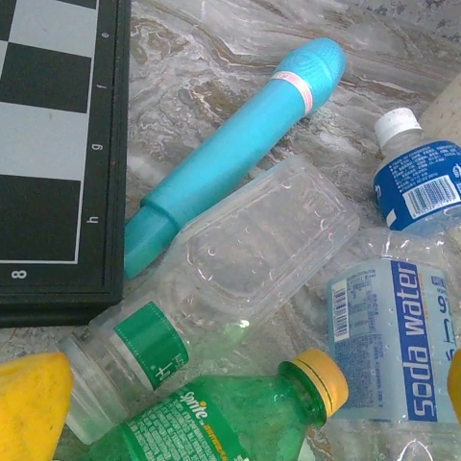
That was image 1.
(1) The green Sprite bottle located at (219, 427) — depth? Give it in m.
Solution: 0.133 m
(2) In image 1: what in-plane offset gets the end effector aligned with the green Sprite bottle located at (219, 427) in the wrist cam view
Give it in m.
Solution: left: 0.013 m, down: 0.049 m
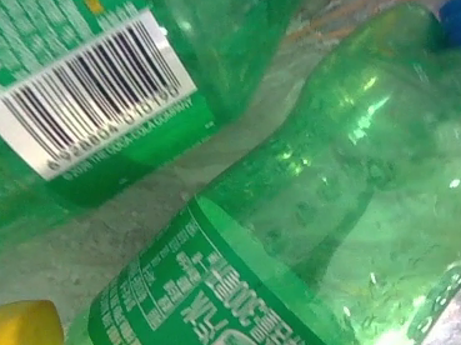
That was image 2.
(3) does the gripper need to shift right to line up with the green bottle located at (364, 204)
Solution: yes
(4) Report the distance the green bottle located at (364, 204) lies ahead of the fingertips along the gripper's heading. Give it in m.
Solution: 0.005 m
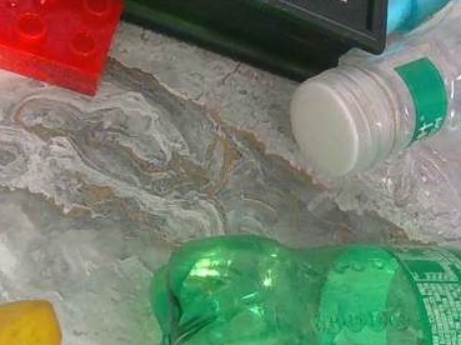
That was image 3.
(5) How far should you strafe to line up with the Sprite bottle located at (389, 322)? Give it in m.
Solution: right: 0.025 m
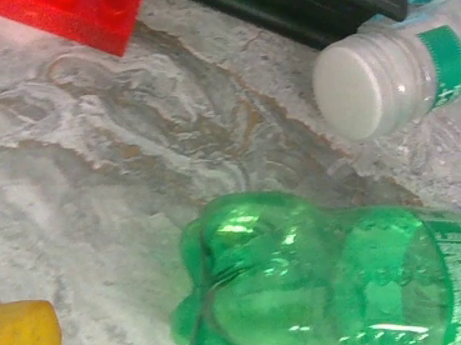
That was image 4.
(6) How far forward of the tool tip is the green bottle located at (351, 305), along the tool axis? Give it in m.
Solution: 0.037 m
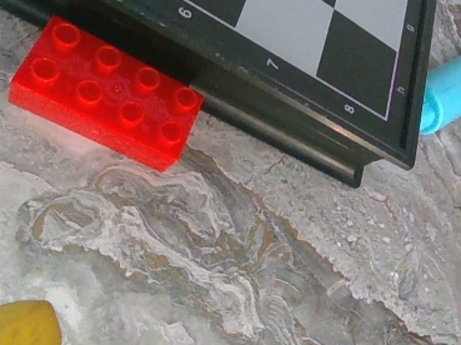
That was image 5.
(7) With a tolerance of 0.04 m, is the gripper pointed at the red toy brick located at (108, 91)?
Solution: no
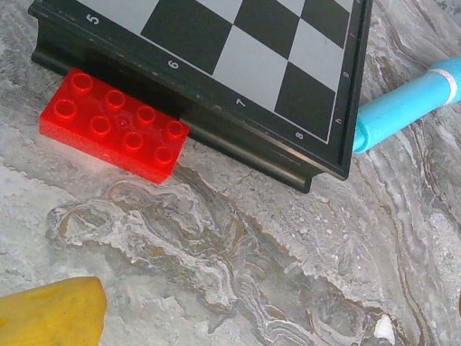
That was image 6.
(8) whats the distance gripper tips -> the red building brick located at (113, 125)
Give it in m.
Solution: 0.123 m
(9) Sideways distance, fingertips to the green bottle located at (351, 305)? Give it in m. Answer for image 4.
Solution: right: 0.014 m
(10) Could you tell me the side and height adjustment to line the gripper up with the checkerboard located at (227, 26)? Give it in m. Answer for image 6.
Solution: left: 0.031 m, up: 0.055 m
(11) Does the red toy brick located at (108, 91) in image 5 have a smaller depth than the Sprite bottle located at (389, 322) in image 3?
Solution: no
